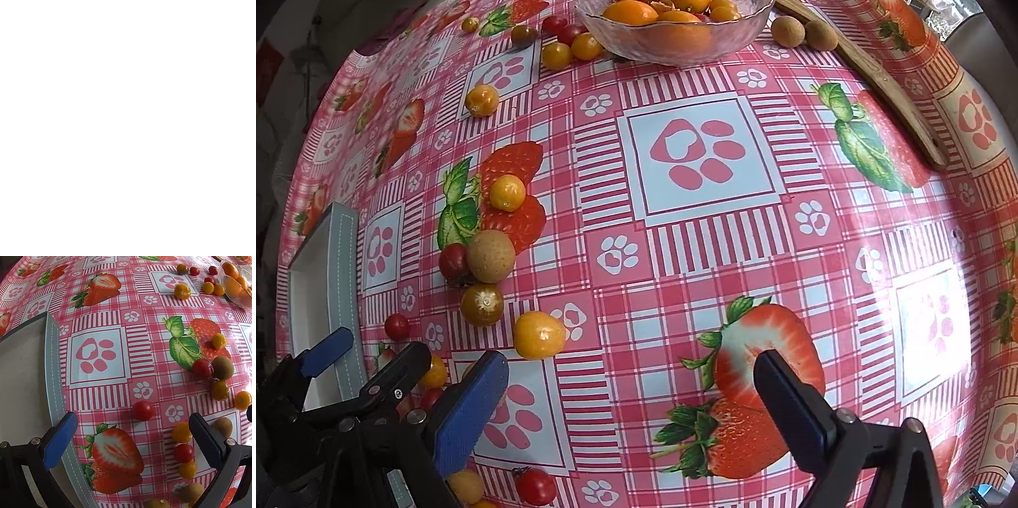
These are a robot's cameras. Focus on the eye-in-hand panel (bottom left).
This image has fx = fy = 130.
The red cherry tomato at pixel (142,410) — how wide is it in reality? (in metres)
0.020 metres
